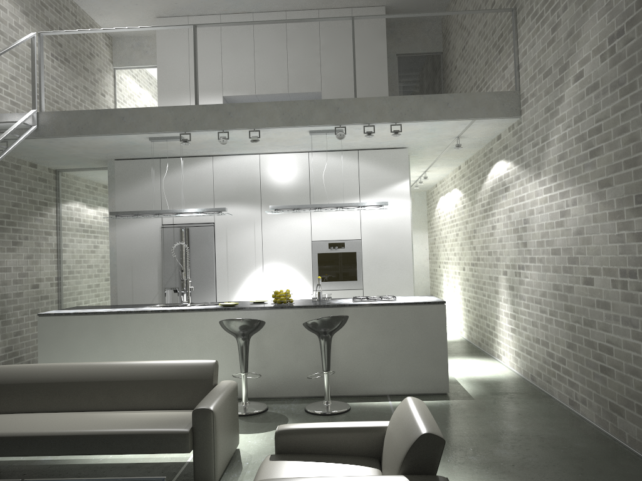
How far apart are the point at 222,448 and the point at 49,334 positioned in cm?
323

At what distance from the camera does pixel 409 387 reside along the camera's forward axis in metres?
5.84

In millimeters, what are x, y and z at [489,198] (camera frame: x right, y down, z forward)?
(2347, -588, 7724)

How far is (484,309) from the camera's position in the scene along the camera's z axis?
27.0 ft

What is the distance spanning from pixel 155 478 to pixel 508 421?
3.08m

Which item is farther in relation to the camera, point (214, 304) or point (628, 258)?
point (214, 304)

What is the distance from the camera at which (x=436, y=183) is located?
1192cm

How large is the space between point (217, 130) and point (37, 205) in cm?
348

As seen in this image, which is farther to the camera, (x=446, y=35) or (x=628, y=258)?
(x=446, y=35)

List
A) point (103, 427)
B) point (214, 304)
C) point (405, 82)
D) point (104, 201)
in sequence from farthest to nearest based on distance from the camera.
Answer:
1. point (405, 82)
2. point (104, 201)
3. point (214, 304)
4. point (103, 427)

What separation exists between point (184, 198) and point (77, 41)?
13.0ft

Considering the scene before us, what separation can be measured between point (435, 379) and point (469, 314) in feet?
11.9

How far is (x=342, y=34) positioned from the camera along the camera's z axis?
33.0 ft

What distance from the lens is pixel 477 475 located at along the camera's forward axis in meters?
3.69

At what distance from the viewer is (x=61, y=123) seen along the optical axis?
6.50 m

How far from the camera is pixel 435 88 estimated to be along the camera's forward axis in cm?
1083

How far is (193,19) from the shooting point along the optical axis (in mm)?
10178

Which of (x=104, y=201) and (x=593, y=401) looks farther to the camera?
(x=104, y=201)

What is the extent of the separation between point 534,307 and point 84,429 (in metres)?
4.61

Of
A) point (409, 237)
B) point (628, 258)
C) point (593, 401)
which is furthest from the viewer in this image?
point (409, 237)

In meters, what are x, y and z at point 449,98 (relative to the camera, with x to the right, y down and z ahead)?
(1.46, -1.62, 6.32)

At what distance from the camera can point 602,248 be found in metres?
4.43

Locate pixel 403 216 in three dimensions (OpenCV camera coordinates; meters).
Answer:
(1.16, -0.34, 7.80)
